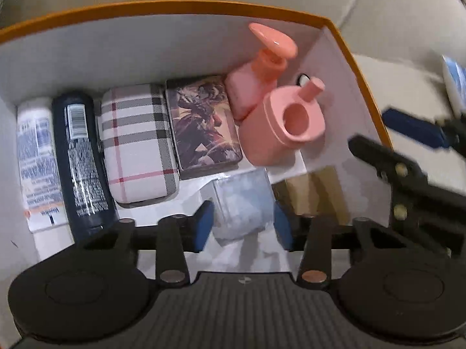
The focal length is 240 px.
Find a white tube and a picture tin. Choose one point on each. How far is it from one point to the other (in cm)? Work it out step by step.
White tube: pixel (38, 153), depth ≈ 14.4 cm
Picture tin: pixel (201, 124), depth ≈ 20.6 cm
Difference across the image ≈ 13.5 cm
Depth difference = 20.6 − 14.4 = 6.2 cm
Straight-line distance = √(difference across the image² + depth difference²) = √(13.5² + 6.2²) = 14.9 cm
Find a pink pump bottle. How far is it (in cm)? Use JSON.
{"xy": [259, 75], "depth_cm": 19.4}
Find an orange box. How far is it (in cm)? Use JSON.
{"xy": [191, 5], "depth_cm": 13.3}
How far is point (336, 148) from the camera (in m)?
0.21
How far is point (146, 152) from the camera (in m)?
0.18
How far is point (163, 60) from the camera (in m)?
0.18
